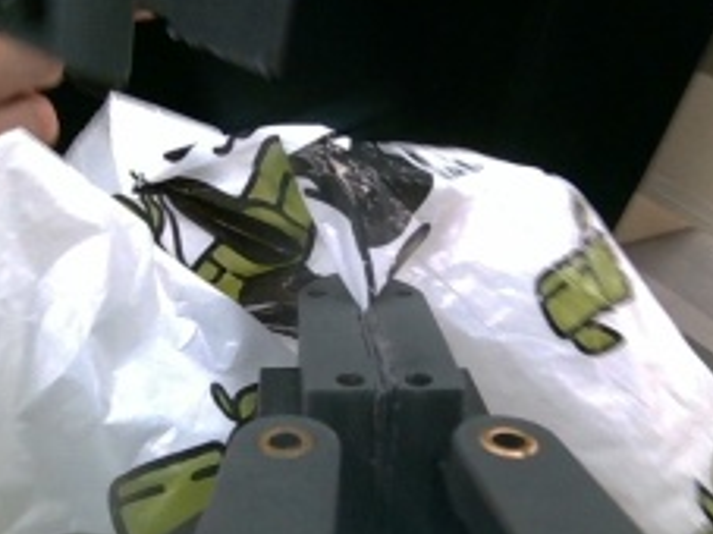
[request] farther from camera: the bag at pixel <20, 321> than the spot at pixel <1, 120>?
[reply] No
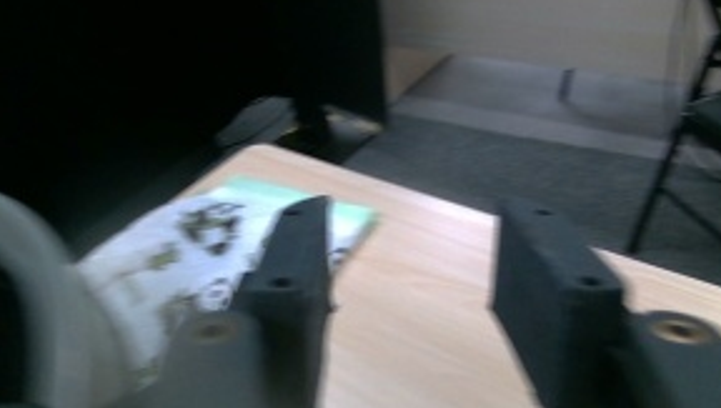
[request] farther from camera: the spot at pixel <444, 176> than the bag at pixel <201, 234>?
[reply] Yes
